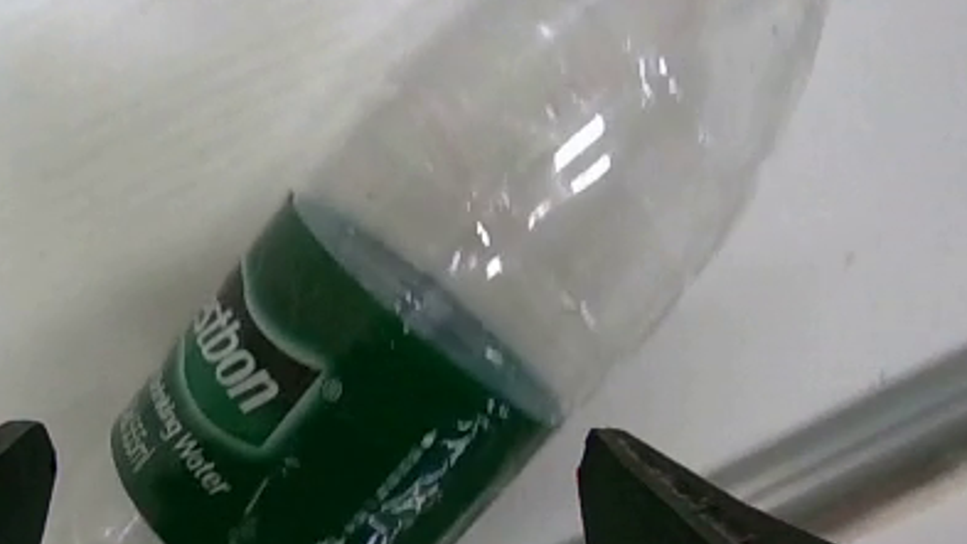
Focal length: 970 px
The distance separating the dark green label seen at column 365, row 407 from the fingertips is 0.5 inches.
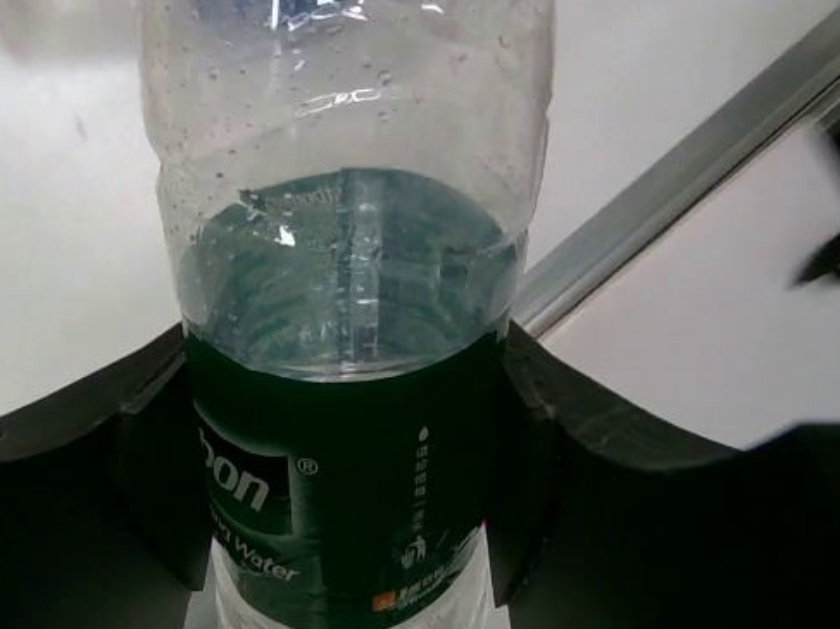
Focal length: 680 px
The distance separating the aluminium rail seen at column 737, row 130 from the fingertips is 13.5 inches.
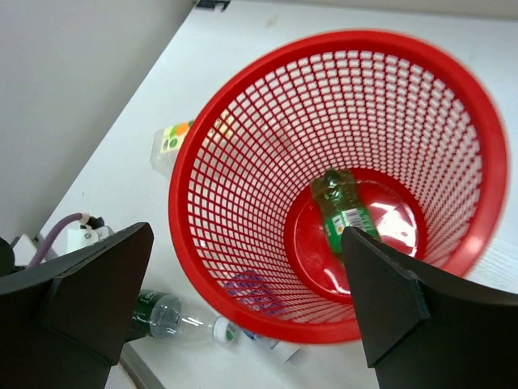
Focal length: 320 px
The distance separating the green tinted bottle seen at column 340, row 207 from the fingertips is 10.6 inches.
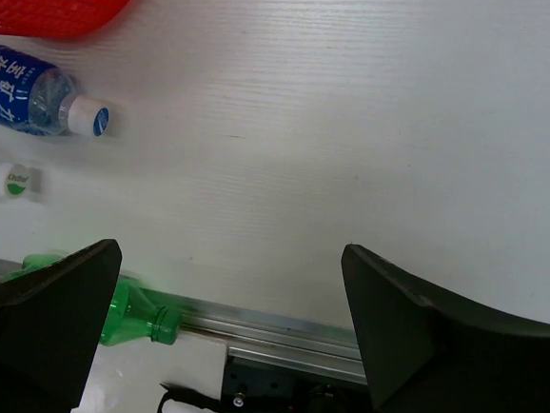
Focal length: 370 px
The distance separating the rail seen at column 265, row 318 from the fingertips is 8.6 inches.
